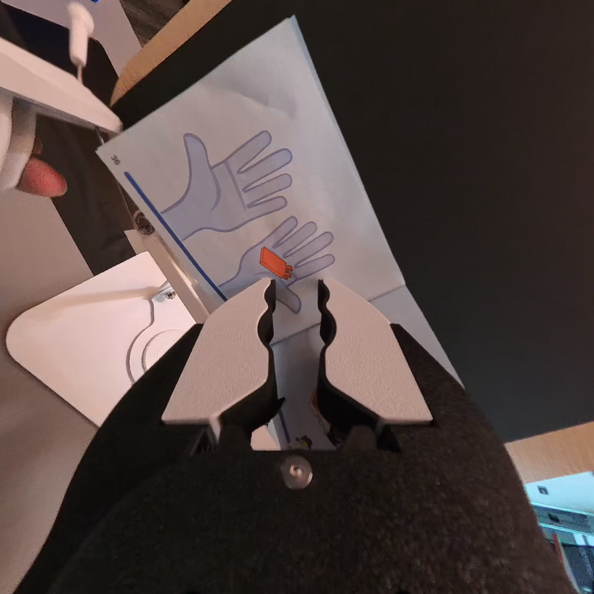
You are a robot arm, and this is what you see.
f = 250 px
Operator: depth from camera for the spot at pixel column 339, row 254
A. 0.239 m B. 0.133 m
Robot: B.
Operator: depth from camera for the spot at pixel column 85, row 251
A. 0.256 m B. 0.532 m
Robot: A.
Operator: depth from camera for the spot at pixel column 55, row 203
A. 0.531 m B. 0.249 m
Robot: B.
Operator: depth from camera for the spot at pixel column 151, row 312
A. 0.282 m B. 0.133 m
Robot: A.
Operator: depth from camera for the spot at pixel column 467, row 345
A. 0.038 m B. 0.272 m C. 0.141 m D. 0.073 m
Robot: C.
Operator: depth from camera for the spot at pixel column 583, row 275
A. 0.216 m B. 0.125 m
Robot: B.
